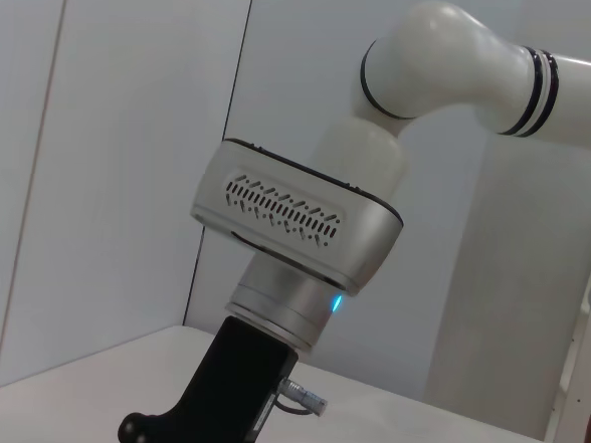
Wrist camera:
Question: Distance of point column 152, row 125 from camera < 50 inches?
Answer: yes

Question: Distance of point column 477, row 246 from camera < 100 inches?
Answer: yes

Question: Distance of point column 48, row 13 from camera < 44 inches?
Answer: yes

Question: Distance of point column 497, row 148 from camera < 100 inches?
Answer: yes

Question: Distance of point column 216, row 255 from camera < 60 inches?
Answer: yes

